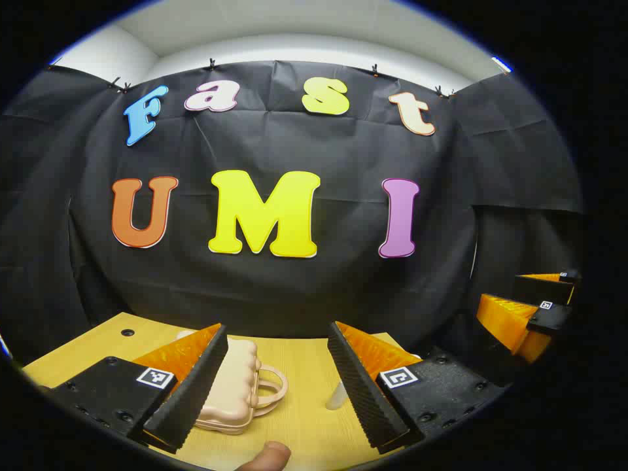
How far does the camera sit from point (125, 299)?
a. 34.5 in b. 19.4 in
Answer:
b. 19.4 in
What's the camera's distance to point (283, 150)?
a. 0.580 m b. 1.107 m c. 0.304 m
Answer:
a. 0.580 m
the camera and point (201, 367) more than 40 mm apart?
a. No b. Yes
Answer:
b. Yes
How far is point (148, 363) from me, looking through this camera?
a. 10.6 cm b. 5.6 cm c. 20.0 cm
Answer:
b. 5.6 cm
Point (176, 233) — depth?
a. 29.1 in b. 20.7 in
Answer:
b. 20.7 in
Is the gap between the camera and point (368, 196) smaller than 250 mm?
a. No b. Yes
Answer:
a. No
